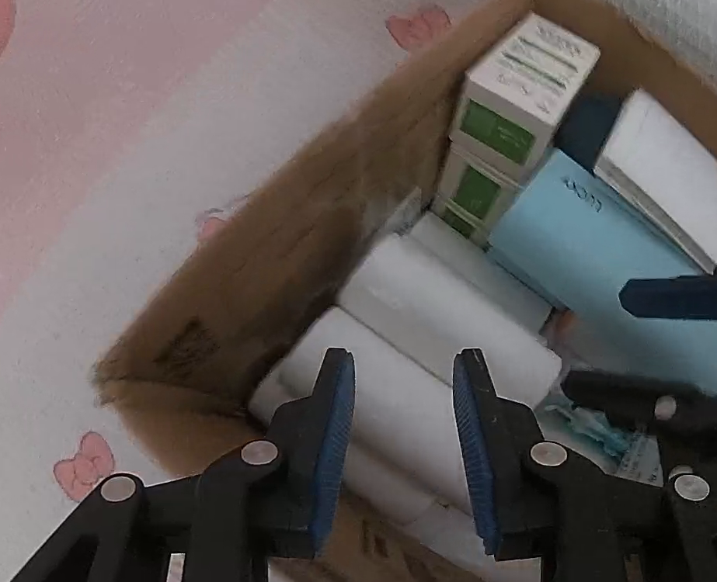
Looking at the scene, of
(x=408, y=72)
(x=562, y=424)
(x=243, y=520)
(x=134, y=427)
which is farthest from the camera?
(x=562, y=424)

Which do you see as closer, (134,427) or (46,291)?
(134,427)

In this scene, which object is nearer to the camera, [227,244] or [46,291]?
[227,244]

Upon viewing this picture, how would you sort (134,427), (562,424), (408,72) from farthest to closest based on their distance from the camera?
1. (562,424)
2. (408,72)
3. (134,427)

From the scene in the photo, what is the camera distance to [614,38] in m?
0.222

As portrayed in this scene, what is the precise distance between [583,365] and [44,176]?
44.4 cm

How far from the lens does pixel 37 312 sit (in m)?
0.318

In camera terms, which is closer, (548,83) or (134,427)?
(134,427)

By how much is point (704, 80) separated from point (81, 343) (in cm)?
45.2

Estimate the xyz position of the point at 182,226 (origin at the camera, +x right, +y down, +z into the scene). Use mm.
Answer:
(-138, -47, 352)

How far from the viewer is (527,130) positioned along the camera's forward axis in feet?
0.693

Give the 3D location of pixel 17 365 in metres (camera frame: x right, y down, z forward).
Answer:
(-0.269, 0.064, 0.302)

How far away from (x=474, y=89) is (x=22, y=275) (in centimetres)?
36.6

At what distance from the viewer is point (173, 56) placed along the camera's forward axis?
15.01 inches

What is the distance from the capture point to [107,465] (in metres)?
0.289

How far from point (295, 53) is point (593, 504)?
433mm

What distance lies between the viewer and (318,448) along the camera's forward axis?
0.292ft

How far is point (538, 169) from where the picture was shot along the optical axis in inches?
9.11

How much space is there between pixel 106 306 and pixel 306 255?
214 mm

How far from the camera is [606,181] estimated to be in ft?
0.718

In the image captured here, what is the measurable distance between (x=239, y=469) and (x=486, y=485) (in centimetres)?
4.4

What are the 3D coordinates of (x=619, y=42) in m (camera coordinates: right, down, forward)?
(0.151, -0.145, 0.222)

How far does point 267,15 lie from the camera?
40.8 centimetres
